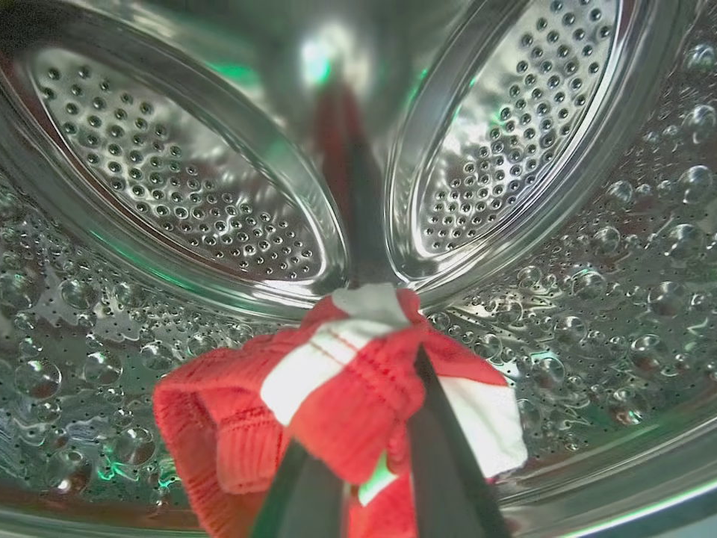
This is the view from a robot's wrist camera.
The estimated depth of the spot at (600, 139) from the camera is 26 cm.
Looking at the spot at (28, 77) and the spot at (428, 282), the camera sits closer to the spot at (28, 77).
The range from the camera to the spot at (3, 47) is 21 cm.
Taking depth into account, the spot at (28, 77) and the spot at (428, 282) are 34 cm apart.
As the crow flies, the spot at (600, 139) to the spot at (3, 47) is 39 cm.
